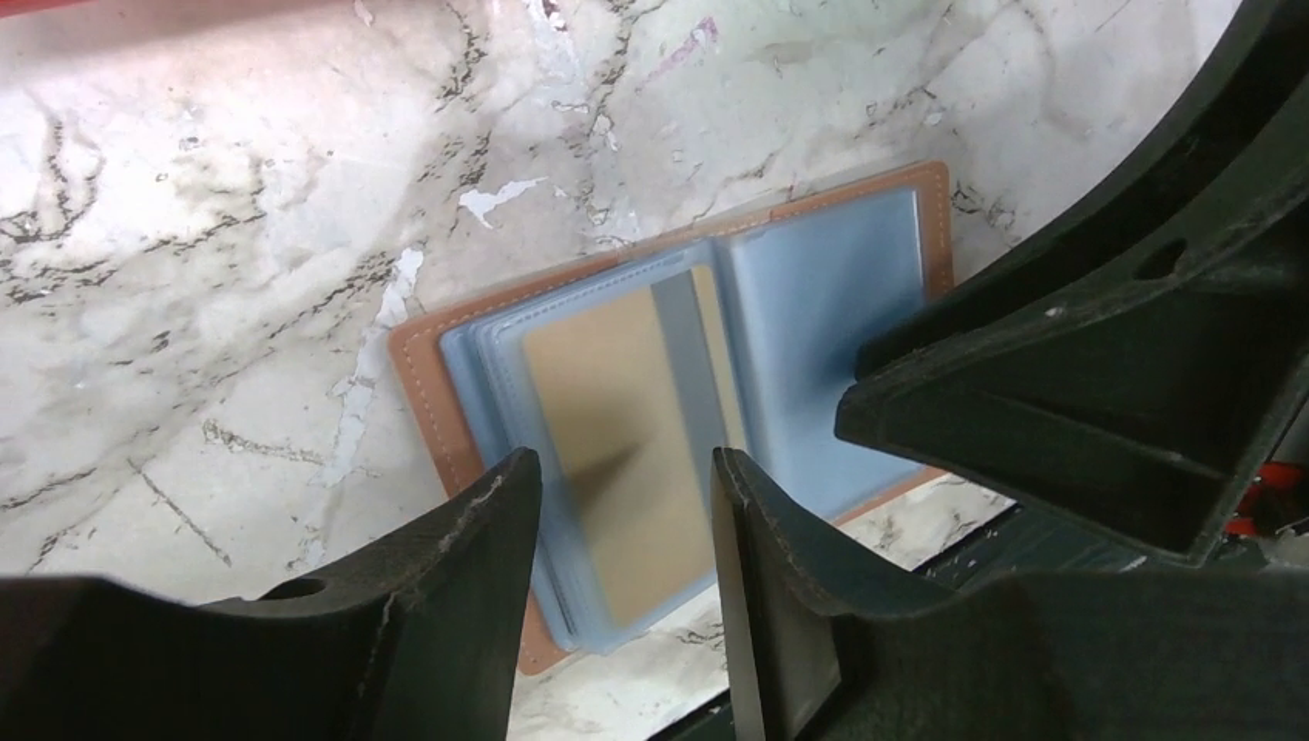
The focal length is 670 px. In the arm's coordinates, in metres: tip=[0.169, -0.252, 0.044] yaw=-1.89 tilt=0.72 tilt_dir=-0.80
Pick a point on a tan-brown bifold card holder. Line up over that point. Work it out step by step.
Tan-brown bifold card holder: at (656, 354)
Spot straight below the gripper: (601, 435)
Gap right in the picture ≈ 0.016 m
Gap up in the picture ≈ 0.020 m
Picture right, in the arm's axes = (cos(yaw), sin(yaw)) = (cos(-1.89), sin(-1.89)) = (-0.314, -0.949)
Picture up, in the arm's axes = (-sin(yaw), cos(yaw)) = (0.949, -0.314)
Move = gap right × picture right + gap up × picture up = 0.016 × (-0.314, -0.949) + 0.020 × (0.949, -0.314) = (0.014, -0.021) m
Target = tip + move = (0.169, -0.252) + (0.014, -0.021) = (0.183, -0.273) m
Distance to move = √(0.014² + (-0.021)²) = 0.025 m
Lined up to begin with (within 0.02 m)? 0.025 ≥ 0.02, so no
